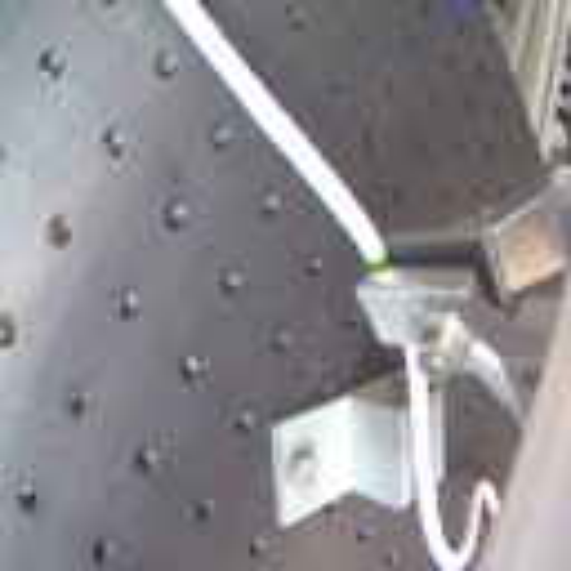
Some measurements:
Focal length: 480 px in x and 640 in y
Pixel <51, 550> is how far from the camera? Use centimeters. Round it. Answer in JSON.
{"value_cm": 12}
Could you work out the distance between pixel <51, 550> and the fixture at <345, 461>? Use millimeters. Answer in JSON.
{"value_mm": 111}
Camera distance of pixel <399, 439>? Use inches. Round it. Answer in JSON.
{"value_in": 6}
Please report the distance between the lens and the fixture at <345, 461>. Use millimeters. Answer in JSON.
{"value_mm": 182}
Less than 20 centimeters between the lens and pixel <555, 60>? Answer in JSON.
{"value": false}
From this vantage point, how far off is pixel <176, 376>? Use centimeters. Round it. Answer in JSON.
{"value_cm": 14}
